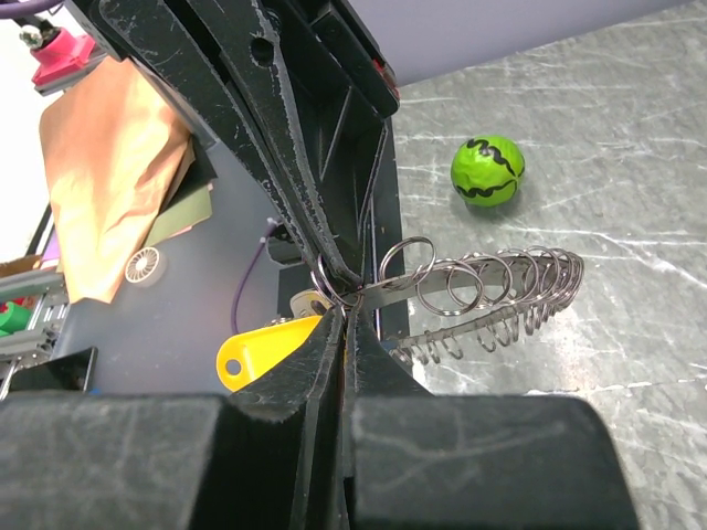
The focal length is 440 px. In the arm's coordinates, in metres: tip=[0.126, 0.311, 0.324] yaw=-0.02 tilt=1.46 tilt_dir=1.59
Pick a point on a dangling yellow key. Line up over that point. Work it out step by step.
Dangling yellow key: pixel (251, 353)
Where the gripper would land: (463, 461)
Error right in the image ≈ -0.038 m
Error up in the image ≈ -0.008 m (measured parallel to the ground, though from here the point appears above the landing spot)
Image right, in the arm's axes = (cos(yaw), sin(yaw)) = (cos(-0.02), sin(-0.02)) = (1.000, -0.020)
Image up, in the arm's axes = (-sin(yaw), cos(yaw)) = (0.020, 1.000)
Move = error right * image right + error up * image up = -0.038 * (1.000, -0.020) + (-0.008) * (0.020, 1.000) = (-0.038, -0.007) m
New position = tip + move = (0.126, 0.311) + (-0.038, -0.007) = (0.088, 0.304) m
Distance to move = sqrt((-0.038)^2 + (-0.007)^2) = 0.039 m
Lined up to begin with (within 0.02 m)? 0.039 >= 0.02, so no
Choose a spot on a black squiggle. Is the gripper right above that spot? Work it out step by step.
Black squiggle: pixel (487, 149)
Where the gripper would land: (463, 461)
Error right in the image ≈ 0.073 m
Error up in the image ≈ 0.298 m
Image right, in the arm's axes = (cos(yaw), sin(yaw)) = (cos(-0.02), sin(-0.02)) = (1.000, -0.020)
Image up, in the arm's axes = (-sin(yaw), cos(yaw)) = (0.020, 1.000)
Move = error right * image right + error up * image up = 0.073 * (1.000, -0.020) + 0.298 * (0.020, 1.000) = (0.079, 0.297) m
New position = tip + move = (0.126, 0.311) + (0.079, 0.297) = (0.205, 0.608) m
Distance to move = sqrt(0.079^2 + 0.297^2) = 0.307 m
Lined up (within 0.02 m)? 0.307 >= 0.02, so no
